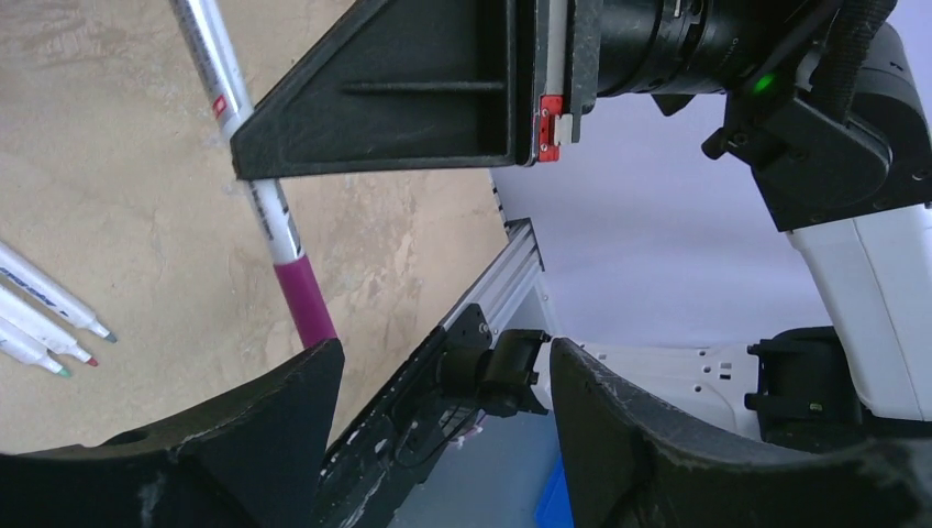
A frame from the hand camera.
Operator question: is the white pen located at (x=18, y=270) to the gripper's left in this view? yep
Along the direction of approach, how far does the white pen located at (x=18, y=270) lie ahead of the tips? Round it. about 9 centimeters
